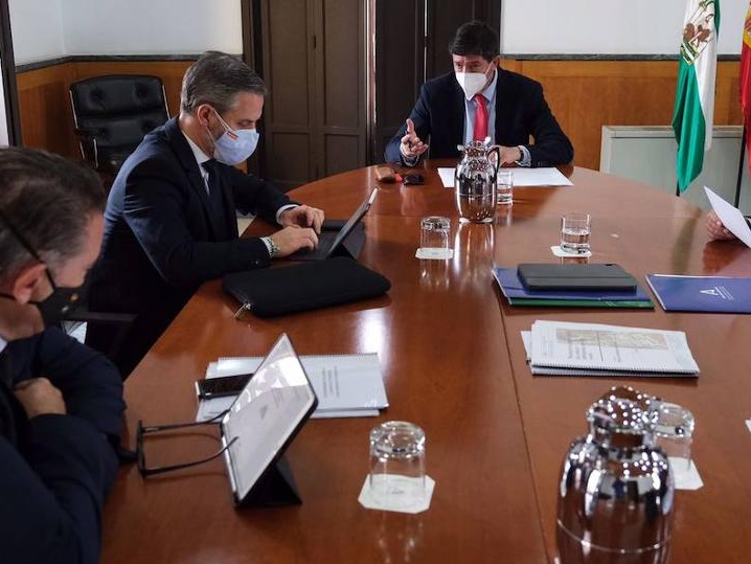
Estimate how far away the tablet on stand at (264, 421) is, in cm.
129.5
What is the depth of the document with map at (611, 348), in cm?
178.0
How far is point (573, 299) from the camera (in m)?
2.092
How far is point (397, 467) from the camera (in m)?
1.336
